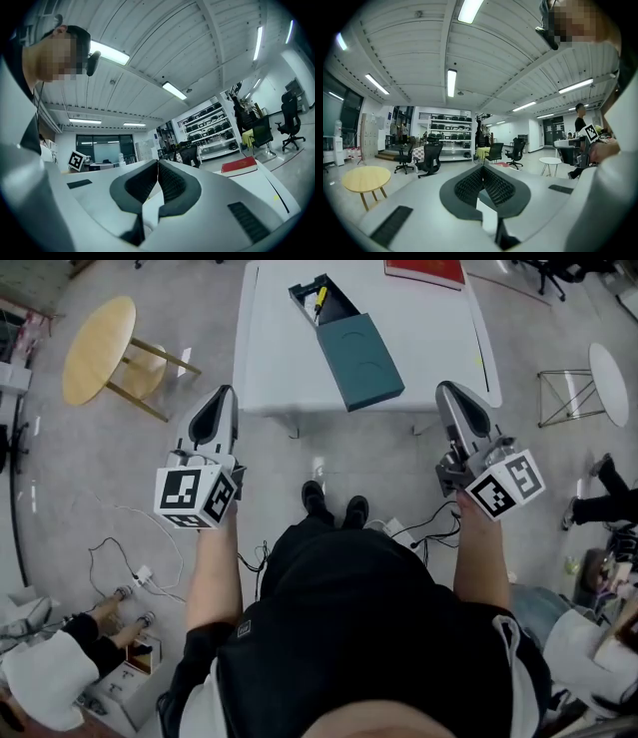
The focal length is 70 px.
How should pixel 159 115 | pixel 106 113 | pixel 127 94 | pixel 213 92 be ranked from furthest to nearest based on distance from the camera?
pixel 159 115 > pixel 213 92 > pixel 106 113 > pixel 127 94

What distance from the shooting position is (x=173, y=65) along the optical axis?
1.589m

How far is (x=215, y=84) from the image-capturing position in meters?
2.598

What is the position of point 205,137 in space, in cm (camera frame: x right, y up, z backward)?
(201.1, -58.8, -278.8)

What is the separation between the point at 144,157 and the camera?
4.515 m

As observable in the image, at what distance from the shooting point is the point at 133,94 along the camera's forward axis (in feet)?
7.469

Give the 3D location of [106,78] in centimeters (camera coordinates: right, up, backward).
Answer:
(-127.3, 110.2, -145.0)

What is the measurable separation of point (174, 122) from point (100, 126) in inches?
225.67

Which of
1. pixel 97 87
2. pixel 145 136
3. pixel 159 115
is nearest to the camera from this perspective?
pixel 97 87

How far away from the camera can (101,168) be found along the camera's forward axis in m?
0.242

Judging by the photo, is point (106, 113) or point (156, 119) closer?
point (106, 113)

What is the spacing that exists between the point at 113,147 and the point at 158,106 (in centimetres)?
366.6

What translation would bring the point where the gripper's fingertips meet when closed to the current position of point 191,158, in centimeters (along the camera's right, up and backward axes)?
(86.2, -85.8, -162.2)

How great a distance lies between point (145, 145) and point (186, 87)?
166.38 inches

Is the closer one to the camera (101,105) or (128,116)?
(101,105)

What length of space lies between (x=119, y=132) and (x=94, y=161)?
226.0cm

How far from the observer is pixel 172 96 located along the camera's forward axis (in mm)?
2544

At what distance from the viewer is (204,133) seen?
9.575 ft

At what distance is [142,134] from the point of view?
545.0 centimetres

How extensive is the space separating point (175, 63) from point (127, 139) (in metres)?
4.923

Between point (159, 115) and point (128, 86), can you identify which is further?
point (159, 115)

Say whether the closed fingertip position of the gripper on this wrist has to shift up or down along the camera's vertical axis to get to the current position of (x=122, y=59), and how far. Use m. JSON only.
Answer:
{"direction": "up", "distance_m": 1.092}

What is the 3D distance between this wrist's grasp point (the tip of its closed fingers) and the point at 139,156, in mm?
4913

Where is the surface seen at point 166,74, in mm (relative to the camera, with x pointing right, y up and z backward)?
(247, 1367, -1840)

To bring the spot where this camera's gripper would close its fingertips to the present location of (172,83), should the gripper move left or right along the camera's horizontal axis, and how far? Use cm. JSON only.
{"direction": "right", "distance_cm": 44.8}

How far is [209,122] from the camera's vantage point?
2.734 metres

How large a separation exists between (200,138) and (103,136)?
5.330 m
